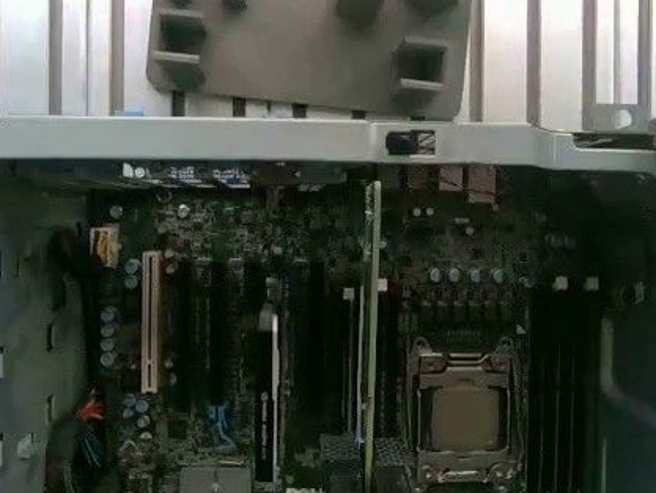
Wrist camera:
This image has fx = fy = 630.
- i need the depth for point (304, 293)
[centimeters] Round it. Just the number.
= 40
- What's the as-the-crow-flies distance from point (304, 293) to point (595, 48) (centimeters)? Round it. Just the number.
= 26
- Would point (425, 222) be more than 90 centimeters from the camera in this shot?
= no
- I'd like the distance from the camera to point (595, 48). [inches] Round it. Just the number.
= 17
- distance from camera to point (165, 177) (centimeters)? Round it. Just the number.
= 31
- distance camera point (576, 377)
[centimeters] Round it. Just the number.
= 41
